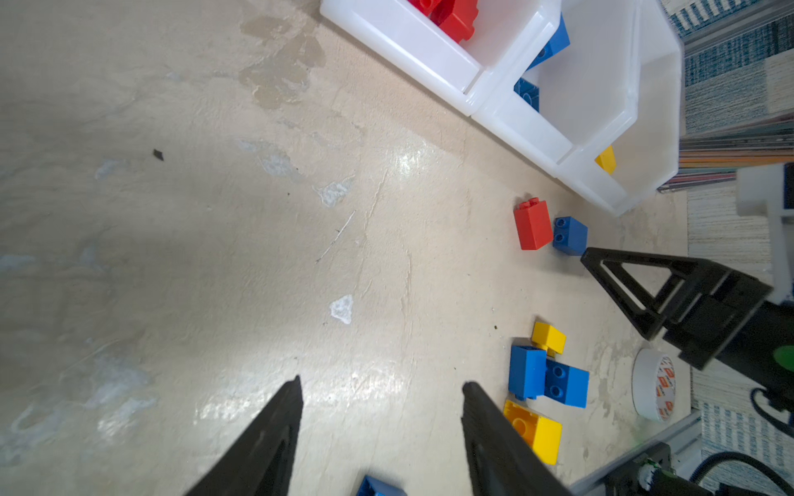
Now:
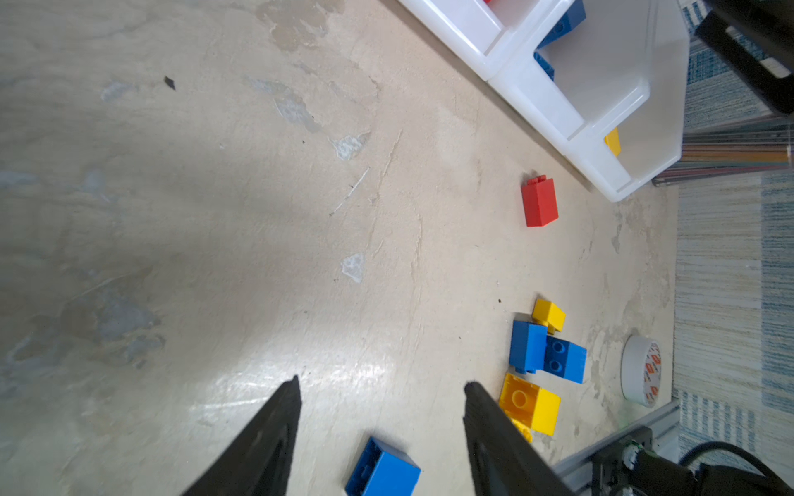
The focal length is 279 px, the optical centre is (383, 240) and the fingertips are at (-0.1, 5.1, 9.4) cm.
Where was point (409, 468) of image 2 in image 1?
out of view
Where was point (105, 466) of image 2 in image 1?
out of view
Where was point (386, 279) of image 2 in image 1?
[376, 317]
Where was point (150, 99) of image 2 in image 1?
[140, 172]
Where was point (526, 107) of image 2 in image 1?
[512, 138]
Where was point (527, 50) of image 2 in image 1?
[507, 86]
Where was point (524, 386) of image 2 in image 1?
[524, 414]
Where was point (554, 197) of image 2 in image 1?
[548, 219]
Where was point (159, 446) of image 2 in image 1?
out of view
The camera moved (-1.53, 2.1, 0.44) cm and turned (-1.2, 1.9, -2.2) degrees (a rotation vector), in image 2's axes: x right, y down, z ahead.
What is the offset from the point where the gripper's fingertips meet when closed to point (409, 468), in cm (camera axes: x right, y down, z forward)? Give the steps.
Match in image 1: out of view, so can't triangulate
Depth ≈ 17.9 cm
Right of the camera ≈ 1.7 cm
Down from the camera ≈ 13.8 cm
Offset = (right, down, depth) - fingertips = (1.7, 13.8, 17.9) - (-0.1, 5.1, 9.4) = (1.8, 8.7, 8.5) cm
Would the fingertips close on that exact spot? no
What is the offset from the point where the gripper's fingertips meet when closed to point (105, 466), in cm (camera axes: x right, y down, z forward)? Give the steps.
Match in image 1: out of view, so can't triangulate
Depth ≈ 11.4 cm
Right of the camera ≈ -11.4 cm
Down from the camera ≈ 8.7 cm
Offset = (right, down, depth) - fingertips = (-11.4, 8.7, 11.4) - (-0.1, 5.1, 9.4) = (-11.3, 3.6, 2.0) cm
Would the fingertips close on that exact spot? no
